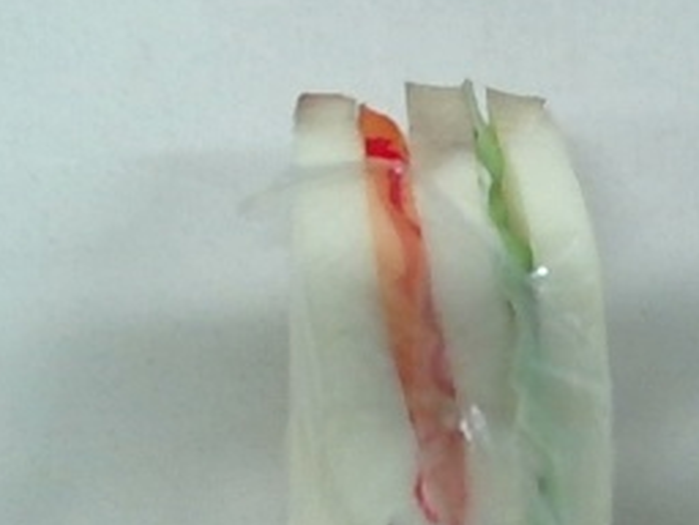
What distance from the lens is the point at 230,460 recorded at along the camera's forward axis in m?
0.241

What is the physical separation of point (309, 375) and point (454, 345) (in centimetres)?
2.5

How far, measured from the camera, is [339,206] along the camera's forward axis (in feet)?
0.502

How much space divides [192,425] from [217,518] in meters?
0.022

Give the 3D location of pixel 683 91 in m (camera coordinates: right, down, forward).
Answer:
(0.078, -0.040, 0.241)

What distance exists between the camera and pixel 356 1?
23.6 cm

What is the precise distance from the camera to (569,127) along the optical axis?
240 millimetres

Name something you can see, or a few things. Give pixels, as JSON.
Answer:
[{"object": "clear-wrapped triangular sandwich", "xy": [449, 460]}]

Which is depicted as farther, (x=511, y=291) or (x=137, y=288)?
(x=137, y=288)

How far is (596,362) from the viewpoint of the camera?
153 mm

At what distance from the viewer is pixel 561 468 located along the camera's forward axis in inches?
5.55

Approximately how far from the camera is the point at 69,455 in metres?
0.239

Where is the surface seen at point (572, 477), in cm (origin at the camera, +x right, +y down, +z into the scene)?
(3.0, 2.9, 14.2)

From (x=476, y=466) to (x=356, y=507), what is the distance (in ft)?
0.054

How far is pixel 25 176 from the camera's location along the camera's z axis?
0.771 feet

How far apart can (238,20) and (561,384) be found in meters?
0.124

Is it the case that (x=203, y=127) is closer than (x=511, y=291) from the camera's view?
No
